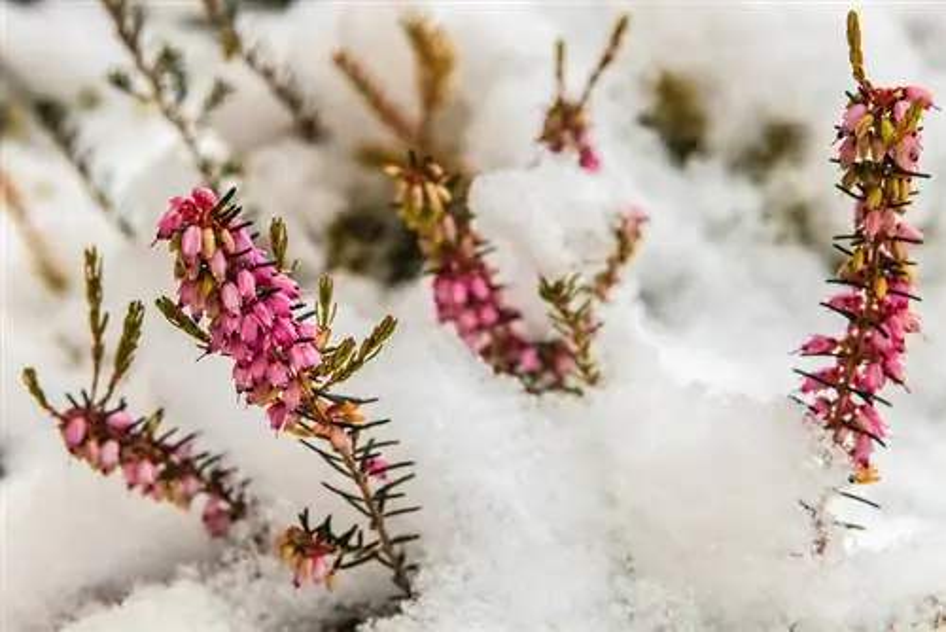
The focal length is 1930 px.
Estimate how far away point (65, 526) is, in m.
0.43
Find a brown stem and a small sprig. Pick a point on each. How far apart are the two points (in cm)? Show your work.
Brown stem: at (379, 526), depth ≈ 37.5 cm
Small sprig: at (869, 269), depth ≈ 34.6 cm
Offset across the image ≈ 10.2 cm
Depth offset = 37.5 - 34.6 = 2.9 cm
Total distance = sqrt(offset across the image^2 + depth offset^2) = sqrt(10.2^2 + 2.9^2) = 10.6 cm
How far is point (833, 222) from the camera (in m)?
0.52
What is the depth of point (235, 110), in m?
0.55
